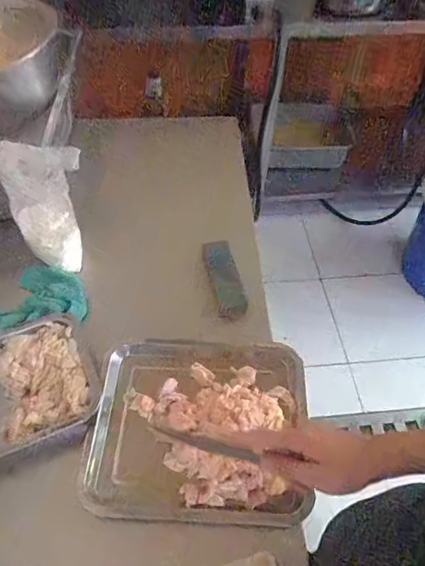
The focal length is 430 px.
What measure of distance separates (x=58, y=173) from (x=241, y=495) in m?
0.557

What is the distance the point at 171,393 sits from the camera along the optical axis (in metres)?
0.634

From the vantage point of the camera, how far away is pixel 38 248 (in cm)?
76.3

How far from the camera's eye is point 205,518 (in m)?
0.537

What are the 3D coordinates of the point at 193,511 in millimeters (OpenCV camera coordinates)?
(-23, 290, 539)

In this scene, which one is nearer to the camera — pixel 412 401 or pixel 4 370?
pixel 4 370

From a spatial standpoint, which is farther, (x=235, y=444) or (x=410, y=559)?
(x=235, y=444)

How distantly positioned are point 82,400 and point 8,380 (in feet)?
0.392

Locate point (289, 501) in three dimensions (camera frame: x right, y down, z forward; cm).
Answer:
(9.6, 27.2, 52.9)

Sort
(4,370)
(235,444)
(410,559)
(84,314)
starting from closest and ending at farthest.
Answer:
(410,559)
(235,444)
(4,370)
(84,314)

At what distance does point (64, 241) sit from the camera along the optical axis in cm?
77.7

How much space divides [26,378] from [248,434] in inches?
13.67

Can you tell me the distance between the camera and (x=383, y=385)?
4.894 ft

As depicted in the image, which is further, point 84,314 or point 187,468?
point 84,314

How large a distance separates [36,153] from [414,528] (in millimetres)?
702

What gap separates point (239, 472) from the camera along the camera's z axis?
552mm

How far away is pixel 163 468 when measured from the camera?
0.576m

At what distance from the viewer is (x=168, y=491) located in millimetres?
557

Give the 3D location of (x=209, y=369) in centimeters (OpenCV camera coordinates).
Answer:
(-0.4, 13.5, 66.9)

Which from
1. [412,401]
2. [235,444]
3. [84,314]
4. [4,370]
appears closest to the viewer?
[235,444]

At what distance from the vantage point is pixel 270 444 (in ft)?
1.560

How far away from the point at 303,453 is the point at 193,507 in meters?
0.178

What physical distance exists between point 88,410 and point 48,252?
30.9 cm
